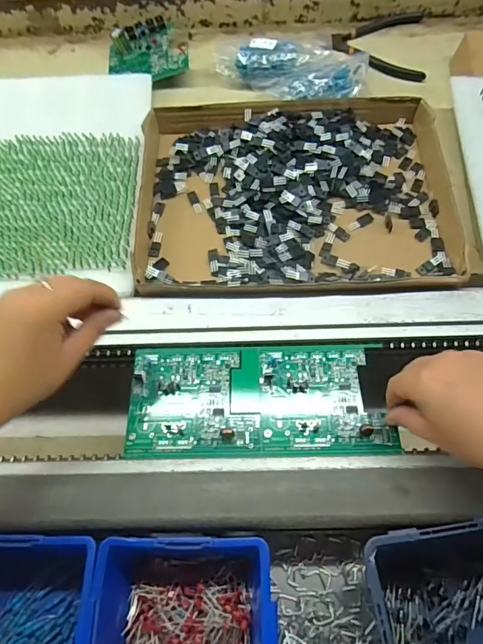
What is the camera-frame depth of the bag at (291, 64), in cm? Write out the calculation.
Opposite edges: (216, 56), (364, 83)
Physical size parallel to the image plane ≈ 17.5 cm
Size in the image = √((364 − 216)² + (83 − 56)²) = 150 px
Focal length ≈ 430 px
Distance = focal length × physical size ÷ size in the image = 430 × 17.5 ÷ 150 = 50.2 cm
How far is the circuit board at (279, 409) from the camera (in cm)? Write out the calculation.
Opposite edges: (125, 435), (397, 430)
Physical size parallel to the image plane ≈ 23.0 cm
Size in the image = √((397 − 125)² + (435 − 430)²) = 272 px
Distance = focal length × physical size ÷ size in the image = 430 × 23.0 ÷ 272 = 36.4 cm
